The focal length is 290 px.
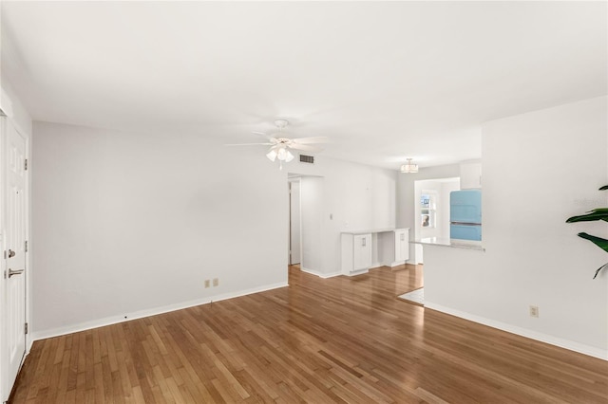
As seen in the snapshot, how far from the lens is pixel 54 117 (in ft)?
10.9

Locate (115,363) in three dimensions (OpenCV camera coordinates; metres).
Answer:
(-1.86, 1.60, 2.84)

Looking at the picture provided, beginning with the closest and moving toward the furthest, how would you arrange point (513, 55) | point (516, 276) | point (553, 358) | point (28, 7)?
point (28, 7) < point (513, 55) < point (553, 358) < point (516, 276)

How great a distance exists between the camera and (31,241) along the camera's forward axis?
3.36 meters

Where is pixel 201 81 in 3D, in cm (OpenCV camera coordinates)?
(-87, -103, 246)

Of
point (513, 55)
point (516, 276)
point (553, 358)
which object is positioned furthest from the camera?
point (516, 276)

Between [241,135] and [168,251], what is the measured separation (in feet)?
6.72

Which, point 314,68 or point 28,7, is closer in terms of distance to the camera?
point 28,7

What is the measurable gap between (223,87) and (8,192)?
1.93 metres

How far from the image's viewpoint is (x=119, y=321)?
3869 mm

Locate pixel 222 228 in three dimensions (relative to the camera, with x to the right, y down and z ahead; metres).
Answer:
(-1.34, 0.43, 4.74)

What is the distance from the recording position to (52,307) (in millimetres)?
3479

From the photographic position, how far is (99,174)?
12.4ft

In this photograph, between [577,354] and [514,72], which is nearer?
[514,72]

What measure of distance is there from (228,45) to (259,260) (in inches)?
151

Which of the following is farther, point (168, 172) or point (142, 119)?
point (168, 172)

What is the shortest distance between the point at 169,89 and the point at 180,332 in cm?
280

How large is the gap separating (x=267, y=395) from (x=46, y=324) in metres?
3.01

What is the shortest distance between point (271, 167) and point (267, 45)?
134 inches

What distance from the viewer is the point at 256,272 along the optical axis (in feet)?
16.7

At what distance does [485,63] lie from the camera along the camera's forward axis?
2.16 metres

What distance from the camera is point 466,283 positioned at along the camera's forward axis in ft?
12.9

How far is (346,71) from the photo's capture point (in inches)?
90.0
